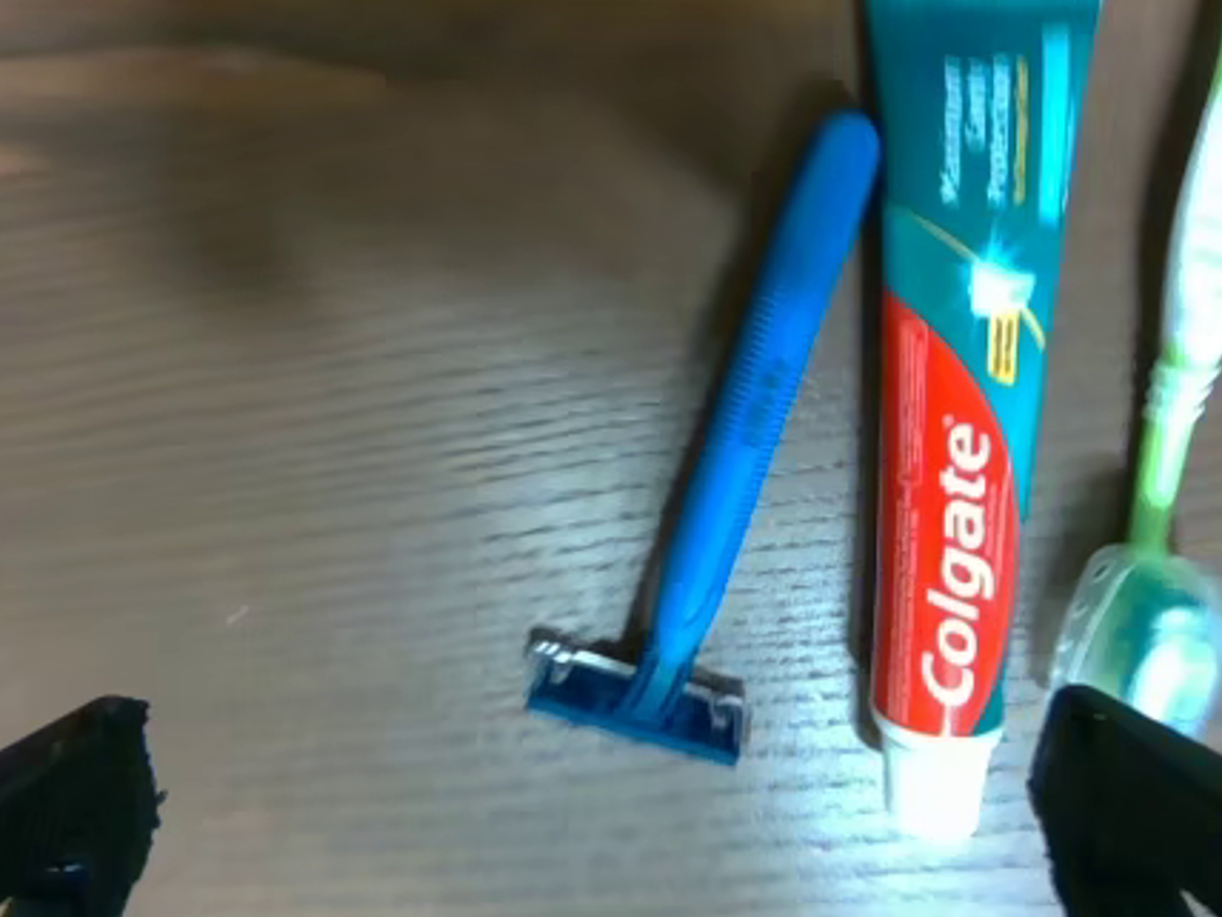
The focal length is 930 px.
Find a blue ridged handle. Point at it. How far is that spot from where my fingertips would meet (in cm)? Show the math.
Where the fingertips would meet: at (565, 740), depth ≈ 9.5 cm
Blue ridged handle: at (817, 224), depth ≈ 14.0 cm
Forward = object depth - fingertip depth = 14.0 - 9.5 = 4.5 cm
Right of the fingertips ≈ 3.8 cm
Down from the fingertips ≈ -6.2 cm
Total distance = √(forward² + right² + down²) = √(4.5² + 3.8² + (-6.2)²) = 8.6 cm
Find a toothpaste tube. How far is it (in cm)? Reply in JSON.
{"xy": [983, 9], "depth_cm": 13.4}
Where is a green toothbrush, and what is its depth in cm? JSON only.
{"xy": [1149, 641], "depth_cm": 14.8}
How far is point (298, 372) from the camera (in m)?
0.162
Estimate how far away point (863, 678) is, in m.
0.176
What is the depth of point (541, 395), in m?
0.162
